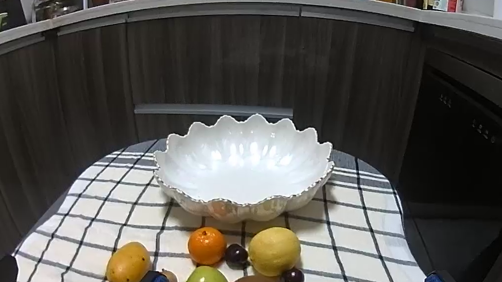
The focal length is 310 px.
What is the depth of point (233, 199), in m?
0.473
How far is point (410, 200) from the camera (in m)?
0.966
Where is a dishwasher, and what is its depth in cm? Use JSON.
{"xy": [474, 149], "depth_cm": 57.8}
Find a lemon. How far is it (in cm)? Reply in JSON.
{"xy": [275, 251], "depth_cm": 32.7}
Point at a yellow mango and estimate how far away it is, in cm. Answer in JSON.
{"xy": [127, 267], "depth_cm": 29.6}
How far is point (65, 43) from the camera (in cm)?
83.2
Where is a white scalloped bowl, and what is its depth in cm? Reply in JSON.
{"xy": [244, 166], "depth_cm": 55.5}
